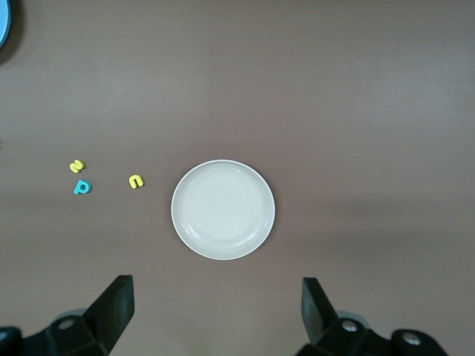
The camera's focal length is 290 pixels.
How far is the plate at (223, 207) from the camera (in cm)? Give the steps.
Real size ≈ 19.9 cm
Opposite edges: (171, 209), (274, 209)
Apparent size = 274 - 171 = 103 px
Distance = focal length · real size / apparent size = 290 · 19.9 / 103 = 56.0 cm
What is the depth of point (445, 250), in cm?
57.3
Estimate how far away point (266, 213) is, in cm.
56.0
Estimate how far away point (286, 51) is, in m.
0.522
